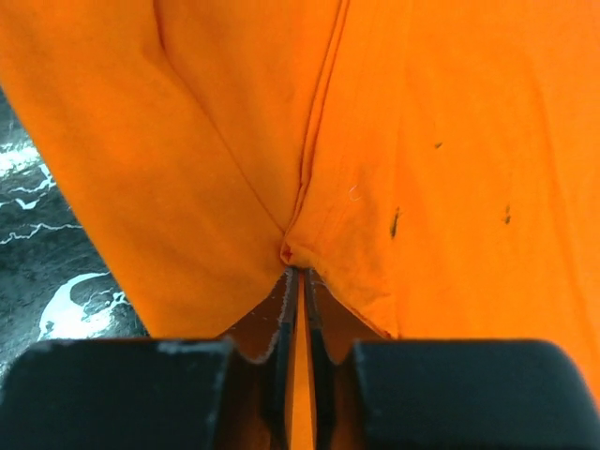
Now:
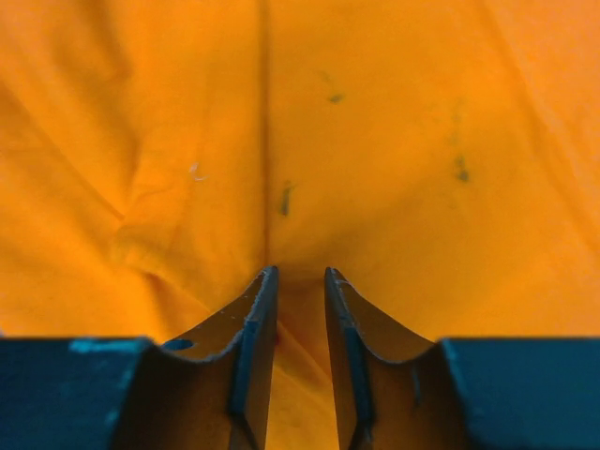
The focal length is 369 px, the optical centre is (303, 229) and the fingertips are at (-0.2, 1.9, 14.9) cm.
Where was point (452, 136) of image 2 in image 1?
[506, 189]
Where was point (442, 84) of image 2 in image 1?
[506, 147]
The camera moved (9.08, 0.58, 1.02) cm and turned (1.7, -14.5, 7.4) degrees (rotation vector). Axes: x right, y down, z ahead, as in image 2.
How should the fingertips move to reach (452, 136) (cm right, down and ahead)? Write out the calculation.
Same point in image 1: (506, 189)
Lens distortion: small
With the camera's turn undone = (506, 189) rotated by (-1.7, 14.5, -7.4) degrees = (641, 156)
Parallax in x = 641 - 452 = 189 px
Pixels from centre = 641 - 303 = 338 px
Depth = (focal length * move right - pixels from centre * move ahead) / parallax = (369 * 9.08 - 338 * 1.02) / 189 = (3350.52 - 344.76) / 189 = 3005.76 / 189 = 15.9 cm
Right of the camera = (x - centre x) * depth / focal length = (452 - 303) * 15.9 / 369 = 6.4 cm
Down from the camera = (y - centre y) * depth / focal length = (136 - 229) * 15.9 / 369 = -4.0 cm
Offset = (right, down, depth) - fingertips = (6.4, -4.0, 15.9) - (-0.2, 1.9, 14.9) = (6.6, -5.9, 1.0) cm
Would closing now pinch that exact spot? no
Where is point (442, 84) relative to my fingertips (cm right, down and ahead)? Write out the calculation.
Same point in image 1: (506, 147)
Lens distortion: small
With the camera's turn undone = (506, 147) rotated by (-1.7, 14.5, -7.4) degrees = (633, 106)
Parallax in x = 633 - 442 = 191 px
Pixels from centre = 633 - 303 = 330 px
Depth = (focal length * move right - pixels from centre * move ahead) / parallax = (369 * 9.08 - 330 * 1.02) / 191 = (3350.52 - 336.6) / 191 = 3013.92 / 191 = 15.8 cm
Right of the camera = (x - centre x) * depth / focal length = (442 - 303) * 15.8 / 369 = 6.0 cm
Down from the camera = (y - centre y) * depth / focal length = (84 - 229) * 15.8 / 369 = -6.2 cm
Offset = (right, down, depth) - fingertips = (6.0, -6.2, 15.8) - (-0.2, 1.9, 14.9) = (6.2, -8.1, 0.9) cm
Would closing now pinch that exact spot? no
